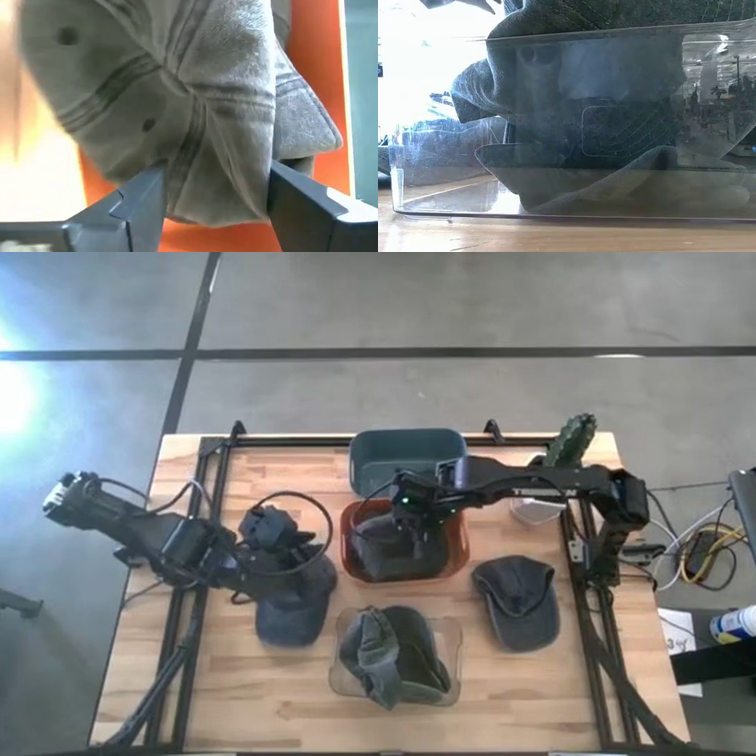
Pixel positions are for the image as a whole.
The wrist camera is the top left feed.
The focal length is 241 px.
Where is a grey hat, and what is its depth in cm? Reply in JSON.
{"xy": [183, 95], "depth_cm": 10.8}
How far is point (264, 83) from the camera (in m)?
0.085
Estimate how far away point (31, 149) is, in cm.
24.7
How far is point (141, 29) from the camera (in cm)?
9.7
